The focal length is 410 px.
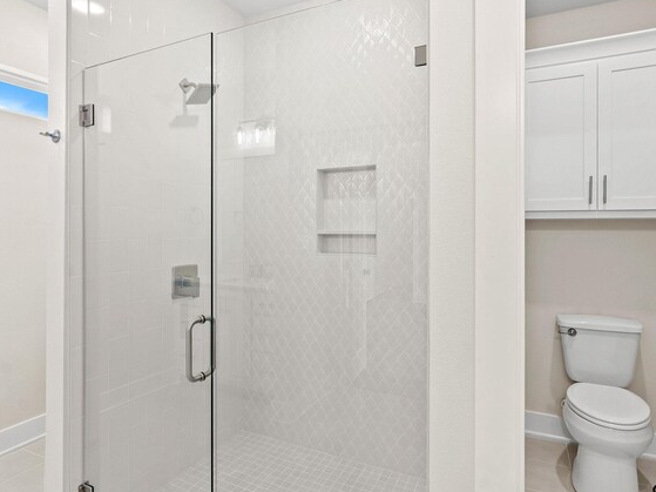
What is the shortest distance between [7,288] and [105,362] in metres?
1.28

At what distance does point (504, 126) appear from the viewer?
3.30 ft

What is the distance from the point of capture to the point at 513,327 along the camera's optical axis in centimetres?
101

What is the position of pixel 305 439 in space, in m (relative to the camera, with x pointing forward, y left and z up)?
(1.32, 0.07, -0.62)

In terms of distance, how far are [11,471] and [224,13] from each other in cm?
256

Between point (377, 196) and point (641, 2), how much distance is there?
7.97 feet

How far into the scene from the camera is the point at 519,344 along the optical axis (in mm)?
1021

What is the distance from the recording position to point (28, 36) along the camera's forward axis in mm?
2481

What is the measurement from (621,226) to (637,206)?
23 centimetres

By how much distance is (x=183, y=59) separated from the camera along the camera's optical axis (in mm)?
1503

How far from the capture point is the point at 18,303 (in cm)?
249

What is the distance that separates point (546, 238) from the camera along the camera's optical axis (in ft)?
8.62

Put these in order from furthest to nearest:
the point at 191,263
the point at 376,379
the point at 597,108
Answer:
1. the point at 597,108
2. the point at 191,263
3. the point at 376,379

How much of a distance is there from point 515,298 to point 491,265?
0.35ft

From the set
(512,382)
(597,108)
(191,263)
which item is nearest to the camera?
(512,382)

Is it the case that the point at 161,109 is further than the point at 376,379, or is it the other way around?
the point at 161,109

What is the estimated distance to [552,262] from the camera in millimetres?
2621

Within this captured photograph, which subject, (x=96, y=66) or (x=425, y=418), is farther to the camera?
(x=96, y=66)

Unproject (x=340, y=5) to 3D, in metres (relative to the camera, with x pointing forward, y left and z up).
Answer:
(1.27, -0.04, 0.75)

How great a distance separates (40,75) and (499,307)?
2928 mm

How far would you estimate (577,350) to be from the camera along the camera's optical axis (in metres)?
2.42

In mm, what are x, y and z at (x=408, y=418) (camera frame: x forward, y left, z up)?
(1167, -233, -494)

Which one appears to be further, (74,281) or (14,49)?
(14,49)
